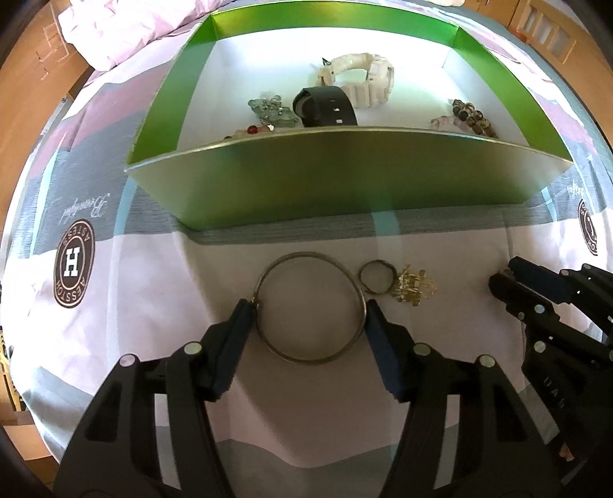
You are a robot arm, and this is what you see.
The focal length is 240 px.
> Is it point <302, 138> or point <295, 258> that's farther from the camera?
Point <295, 258>
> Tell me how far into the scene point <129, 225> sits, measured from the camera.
About 14.0 cm
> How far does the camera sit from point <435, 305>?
About 12.3 cm
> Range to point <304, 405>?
About 10.7 cm
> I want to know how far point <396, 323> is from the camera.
About 12.1 cm
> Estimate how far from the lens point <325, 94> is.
About 10.9 cm
